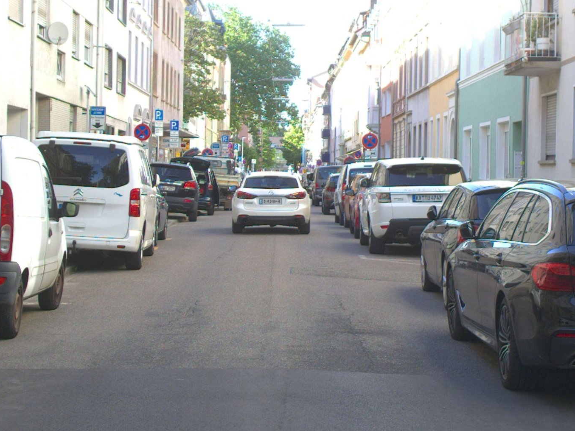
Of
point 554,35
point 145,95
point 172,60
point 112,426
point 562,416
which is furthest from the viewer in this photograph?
point 172,60

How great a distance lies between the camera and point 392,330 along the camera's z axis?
45.6 feet

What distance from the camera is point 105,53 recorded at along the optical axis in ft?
158

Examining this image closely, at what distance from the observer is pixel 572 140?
30.1 meters

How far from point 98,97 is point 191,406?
37479 mm

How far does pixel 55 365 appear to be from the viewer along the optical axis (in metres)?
11.1

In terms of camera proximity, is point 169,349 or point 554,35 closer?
point 169,349

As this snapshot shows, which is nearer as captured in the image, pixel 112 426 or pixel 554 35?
pixel 112 426

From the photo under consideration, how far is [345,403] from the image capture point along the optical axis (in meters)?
9.46

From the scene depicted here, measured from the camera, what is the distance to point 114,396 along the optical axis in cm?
963

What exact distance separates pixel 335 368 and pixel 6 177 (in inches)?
131

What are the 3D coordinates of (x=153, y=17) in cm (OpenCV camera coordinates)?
(-573, -843, 6210)

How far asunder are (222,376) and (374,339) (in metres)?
2.81

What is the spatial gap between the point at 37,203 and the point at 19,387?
10.4ft

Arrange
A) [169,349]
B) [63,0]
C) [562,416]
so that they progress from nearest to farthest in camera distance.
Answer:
1. [562,416]
2. [169,349]
3. [63,0]

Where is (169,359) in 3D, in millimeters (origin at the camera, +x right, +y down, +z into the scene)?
(-924, 1124, 11435)

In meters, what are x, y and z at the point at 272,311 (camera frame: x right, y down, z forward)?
(-0.16, 0.99, 15.19)

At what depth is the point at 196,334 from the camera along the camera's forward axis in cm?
1315

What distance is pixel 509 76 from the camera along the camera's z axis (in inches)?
1539

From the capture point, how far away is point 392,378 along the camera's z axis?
10696 mm

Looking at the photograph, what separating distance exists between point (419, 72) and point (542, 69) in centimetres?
3481

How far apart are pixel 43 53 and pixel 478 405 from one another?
91.1 ft
